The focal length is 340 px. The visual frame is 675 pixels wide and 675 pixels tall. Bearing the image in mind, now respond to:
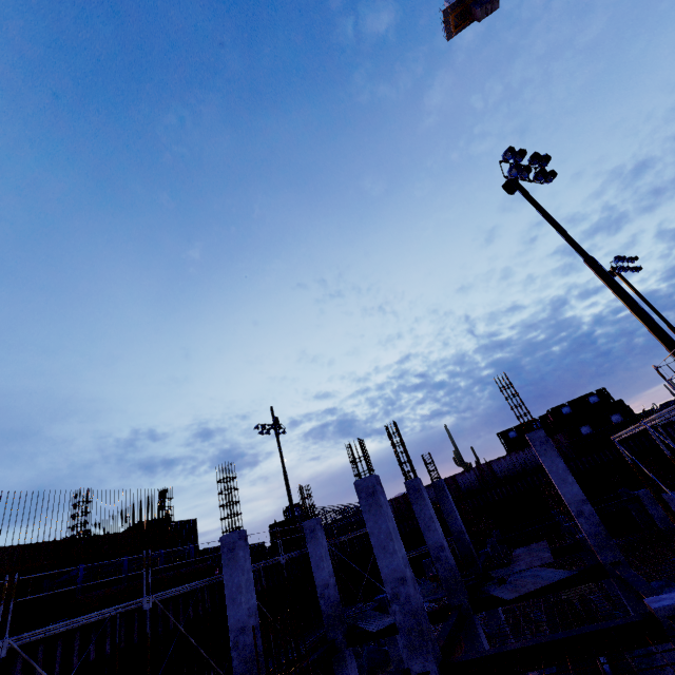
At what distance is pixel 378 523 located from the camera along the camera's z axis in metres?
8.89

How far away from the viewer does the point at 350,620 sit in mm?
14789

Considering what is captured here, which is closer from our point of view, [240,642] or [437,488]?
[240,642]

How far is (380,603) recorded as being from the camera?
1681 centimetres

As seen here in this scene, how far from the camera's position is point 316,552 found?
14234mm

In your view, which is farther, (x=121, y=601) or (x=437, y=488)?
(x=437, y=488)

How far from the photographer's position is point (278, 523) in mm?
28891

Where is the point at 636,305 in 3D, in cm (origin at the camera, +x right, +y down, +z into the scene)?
(1047, -113, 1182)

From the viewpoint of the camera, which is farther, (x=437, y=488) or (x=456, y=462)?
(x=456, y=462)

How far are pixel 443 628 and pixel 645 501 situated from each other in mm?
19851

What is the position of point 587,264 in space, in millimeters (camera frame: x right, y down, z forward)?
(9718, -2844, 13094)

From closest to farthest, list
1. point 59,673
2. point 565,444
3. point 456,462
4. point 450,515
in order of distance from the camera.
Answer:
point 59,673
point 450,515
point 565,444
point 456,462

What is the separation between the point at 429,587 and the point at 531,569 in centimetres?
518

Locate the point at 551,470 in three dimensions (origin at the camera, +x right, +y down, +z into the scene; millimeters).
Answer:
(7386, 4614, 11672)

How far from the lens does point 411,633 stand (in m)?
7.74

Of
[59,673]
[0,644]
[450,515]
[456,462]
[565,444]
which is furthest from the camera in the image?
[456,462]

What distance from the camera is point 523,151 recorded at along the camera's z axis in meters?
15.0

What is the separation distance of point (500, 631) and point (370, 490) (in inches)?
458

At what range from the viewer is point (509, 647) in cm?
713

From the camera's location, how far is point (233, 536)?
1066cm

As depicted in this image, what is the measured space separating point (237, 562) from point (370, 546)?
24.7 metres

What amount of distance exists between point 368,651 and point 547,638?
51.0ft

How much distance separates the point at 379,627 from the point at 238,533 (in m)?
6.37
